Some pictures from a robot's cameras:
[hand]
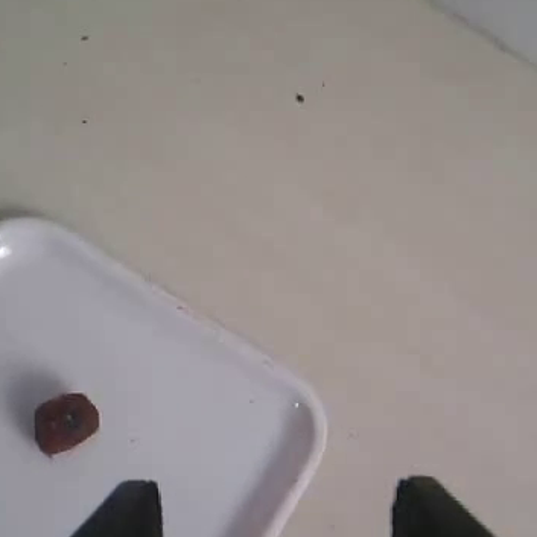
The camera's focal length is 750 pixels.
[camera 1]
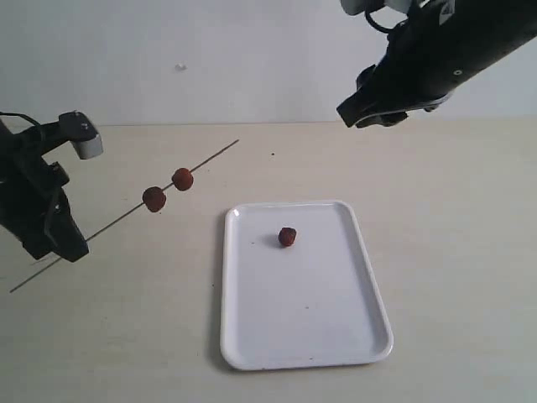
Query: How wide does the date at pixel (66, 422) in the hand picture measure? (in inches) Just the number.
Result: 1.1
